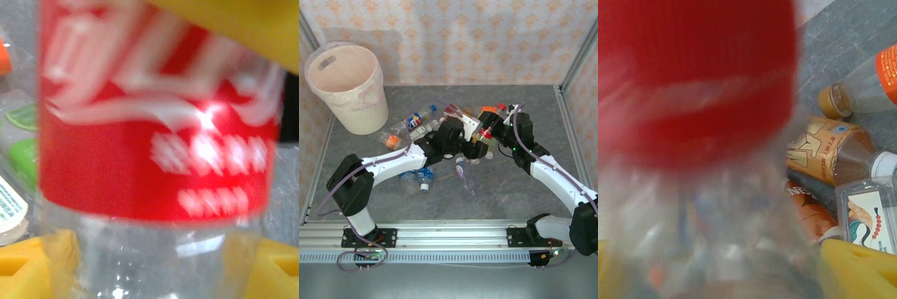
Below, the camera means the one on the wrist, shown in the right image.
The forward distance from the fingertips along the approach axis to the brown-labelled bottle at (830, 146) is 17 centimeters.
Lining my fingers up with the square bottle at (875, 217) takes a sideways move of 12 centimeters to the right.
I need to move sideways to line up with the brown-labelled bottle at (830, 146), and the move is 11 centimeters to the right.
